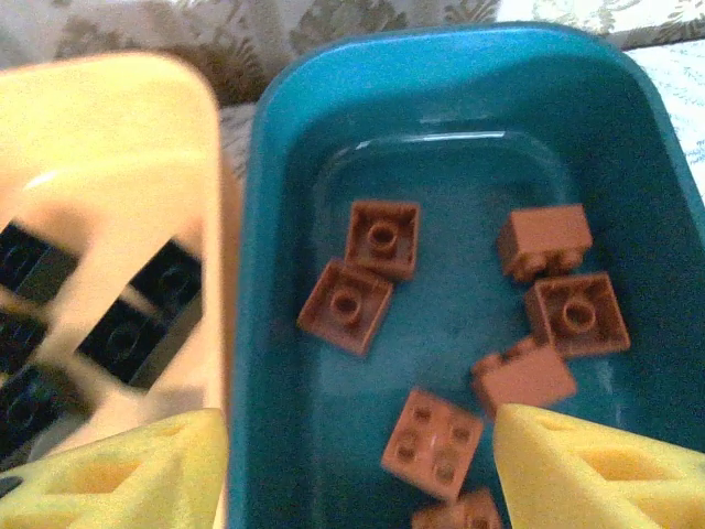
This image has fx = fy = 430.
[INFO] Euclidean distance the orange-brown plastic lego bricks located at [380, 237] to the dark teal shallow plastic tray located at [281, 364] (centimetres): 7.5
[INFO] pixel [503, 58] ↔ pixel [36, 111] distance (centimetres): 23.2
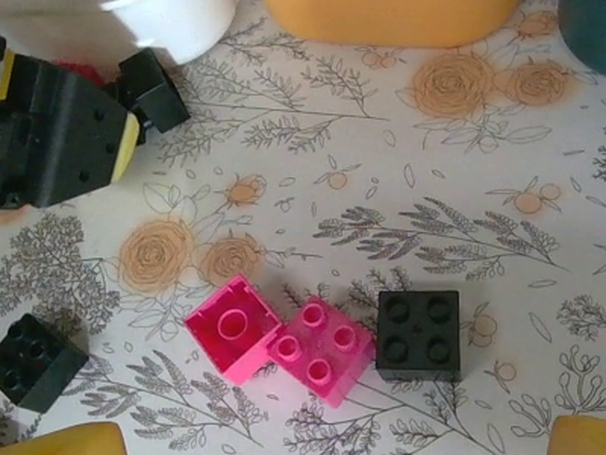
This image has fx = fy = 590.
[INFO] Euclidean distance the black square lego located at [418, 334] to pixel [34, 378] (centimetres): 16.7
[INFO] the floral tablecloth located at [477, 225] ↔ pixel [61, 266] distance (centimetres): 21.0
